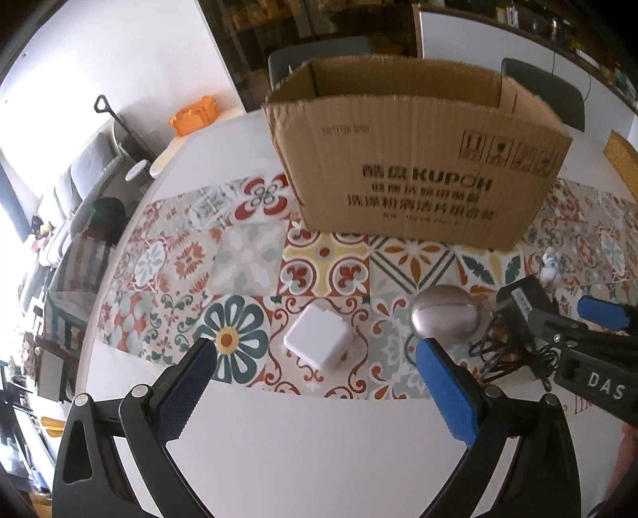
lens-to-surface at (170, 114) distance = 1.264 m
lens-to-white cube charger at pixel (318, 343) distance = 0.181 m
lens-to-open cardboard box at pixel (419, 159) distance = 0.148 m
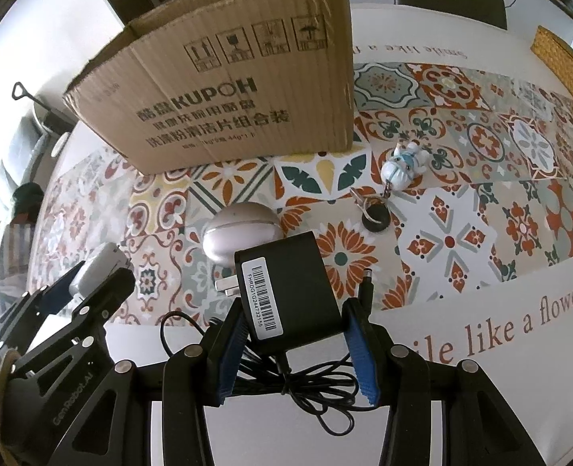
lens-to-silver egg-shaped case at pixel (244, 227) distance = 0.175 m
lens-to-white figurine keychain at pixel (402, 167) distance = 0.168 m
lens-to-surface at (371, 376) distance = 0.064 m
